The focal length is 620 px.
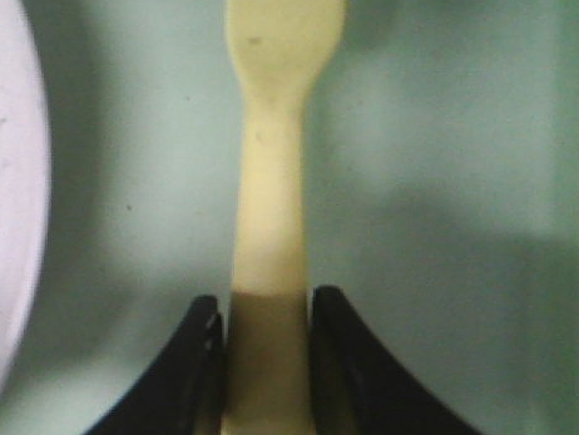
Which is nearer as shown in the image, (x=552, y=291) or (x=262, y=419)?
(x=262, y=419)

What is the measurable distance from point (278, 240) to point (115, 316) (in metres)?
0.05

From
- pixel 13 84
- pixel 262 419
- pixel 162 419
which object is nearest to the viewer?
pixel 162 419

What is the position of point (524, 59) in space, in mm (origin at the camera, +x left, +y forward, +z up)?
(-56, 148, 38)

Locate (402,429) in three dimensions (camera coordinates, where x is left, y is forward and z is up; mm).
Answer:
(-13, 72, -24)

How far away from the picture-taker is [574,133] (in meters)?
0.14

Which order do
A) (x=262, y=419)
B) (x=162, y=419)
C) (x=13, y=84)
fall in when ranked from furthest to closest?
1. (x=13, y=84)
2. (x=262, y=419)
3. (x=162, y=419)

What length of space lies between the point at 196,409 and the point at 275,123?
0.06 m

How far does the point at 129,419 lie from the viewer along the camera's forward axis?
7.6 cm

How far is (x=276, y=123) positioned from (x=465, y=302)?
0.07m

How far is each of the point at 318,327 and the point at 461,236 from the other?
0.06 meters

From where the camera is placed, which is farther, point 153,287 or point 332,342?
point 153,287

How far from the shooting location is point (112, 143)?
5.79 inches

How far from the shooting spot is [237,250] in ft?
0.40

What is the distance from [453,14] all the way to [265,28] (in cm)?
5.2

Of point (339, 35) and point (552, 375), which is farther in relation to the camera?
point (552, 375)

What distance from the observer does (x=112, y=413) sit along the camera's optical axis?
7.6 centimetres

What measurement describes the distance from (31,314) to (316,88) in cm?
8.7

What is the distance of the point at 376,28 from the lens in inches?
5.80

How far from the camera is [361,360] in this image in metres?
0.09

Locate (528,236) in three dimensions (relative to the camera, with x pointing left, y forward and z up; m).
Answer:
(-0.056, 0.148, -0.004)

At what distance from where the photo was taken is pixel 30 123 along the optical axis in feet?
0.42

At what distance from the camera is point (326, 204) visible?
0.487 feet
